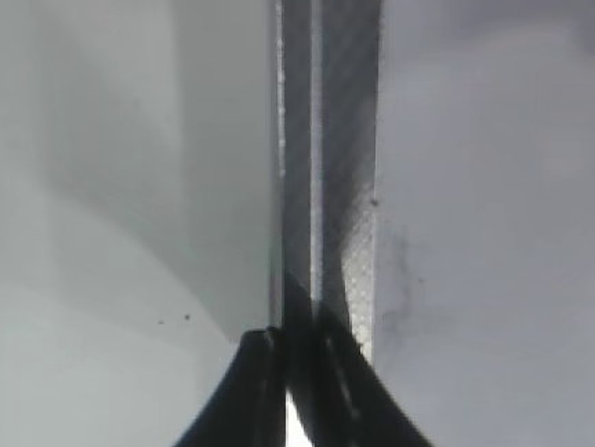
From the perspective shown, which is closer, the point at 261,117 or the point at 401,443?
the point at 401,443

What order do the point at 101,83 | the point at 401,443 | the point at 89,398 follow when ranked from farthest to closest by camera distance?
1. the point at 89,398
2. the point at 101,83
3. the point at 401,443

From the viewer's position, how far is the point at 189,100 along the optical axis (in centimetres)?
11.1

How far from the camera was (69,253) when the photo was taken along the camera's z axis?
0.120 m

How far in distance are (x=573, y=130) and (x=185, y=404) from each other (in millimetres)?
87

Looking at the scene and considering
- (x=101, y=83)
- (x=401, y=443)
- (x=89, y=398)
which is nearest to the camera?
(x=401, y=443)

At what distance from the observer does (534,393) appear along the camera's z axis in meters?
0.135

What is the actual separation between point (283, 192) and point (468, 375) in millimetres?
52

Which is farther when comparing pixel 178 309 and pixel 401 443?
pixel 178 309

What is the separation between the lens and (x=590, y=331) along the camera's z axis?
5.15 inches

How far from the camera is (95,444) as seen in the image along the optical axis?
0.135m

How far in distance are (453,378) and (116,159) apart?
2.96 inches

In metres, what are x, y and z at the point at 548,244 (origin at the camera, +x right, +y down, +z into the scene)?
(0.045, 0.004, 0.123)

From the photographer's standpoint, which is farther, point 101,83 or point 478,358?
point 478,358

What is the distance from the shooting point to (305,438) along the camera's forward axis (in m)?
0.137

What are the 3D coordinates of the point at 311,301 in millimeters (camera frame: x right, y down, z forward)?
(2, 14, 124)

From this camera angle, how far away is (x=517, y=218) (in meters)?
0.120

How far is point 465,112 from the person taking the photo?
0.369ft

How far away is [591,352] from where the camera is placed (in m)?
0.133

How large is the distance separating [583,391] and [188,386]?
0.253 ft

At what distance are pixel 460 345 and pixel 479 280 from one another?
0.014m

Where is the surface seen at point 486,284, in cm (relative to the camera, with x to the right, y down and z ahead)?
(3.4, 1.1, 12.5)

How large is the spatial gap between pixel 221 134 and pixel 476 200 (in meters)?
0.046
